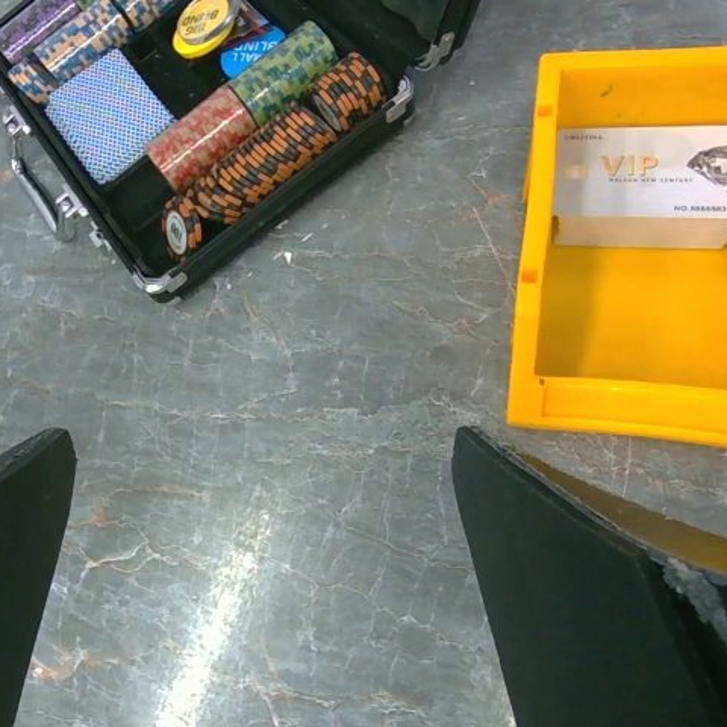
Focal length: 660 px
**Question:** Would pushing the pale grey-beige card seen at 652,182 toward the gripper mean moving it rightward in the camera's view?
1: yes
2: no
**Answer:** 2

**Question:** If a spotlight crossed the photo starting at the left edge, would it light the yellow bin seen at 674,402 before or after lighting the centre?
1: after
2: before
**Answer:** 1

